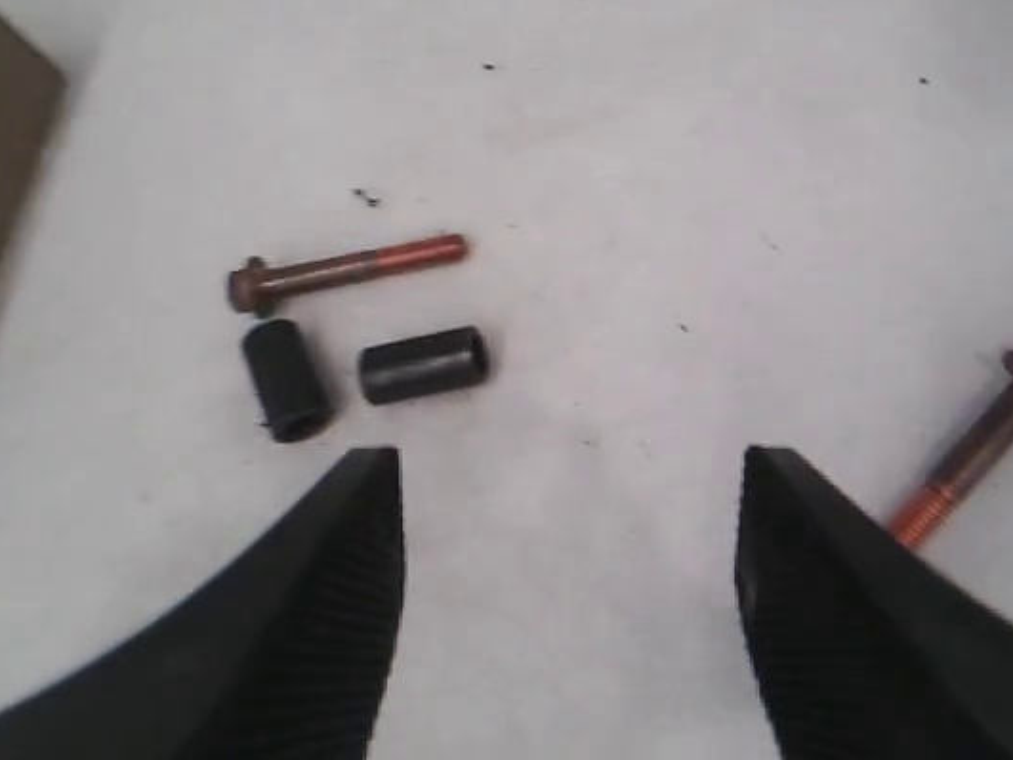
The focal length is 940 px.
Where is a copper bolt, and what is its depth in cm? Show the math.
Location: (256, 287)
Edges: (227, 291), (432, 266)
Apparent size = √((432 − 227)² + (291 − 266)²) = 207 px
True size ≈ 6.3 cm
Depth = focal length × true size ÷ apparent size = 940 × 6.3 ÷ 207 = 28.6 cm
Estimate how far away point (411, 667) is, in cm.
24.5
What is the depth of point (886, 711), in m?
0.072
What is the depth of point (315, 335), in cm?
29.4
